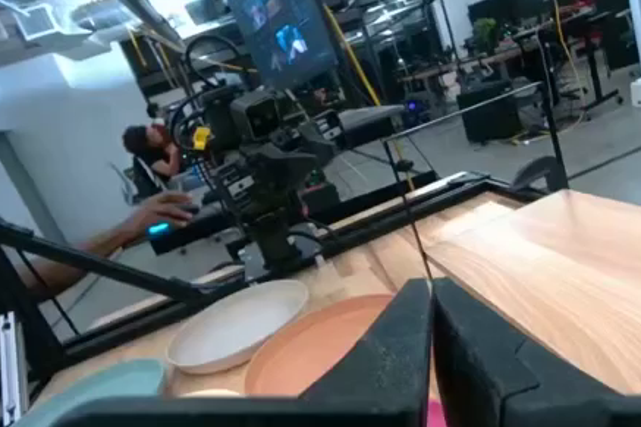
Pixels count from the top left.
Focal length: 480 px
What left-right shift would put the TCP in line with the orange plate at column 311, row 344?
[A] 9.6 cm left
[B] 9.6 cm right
[A] 9.6 cm left
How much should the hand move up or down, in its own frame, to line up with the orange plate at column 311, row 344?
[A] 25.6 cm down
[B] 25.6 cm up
[A] 25.6 cm down
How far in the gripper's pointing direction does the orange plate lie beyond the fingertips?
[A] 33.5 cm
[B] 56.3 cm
[A] 33.5 cm
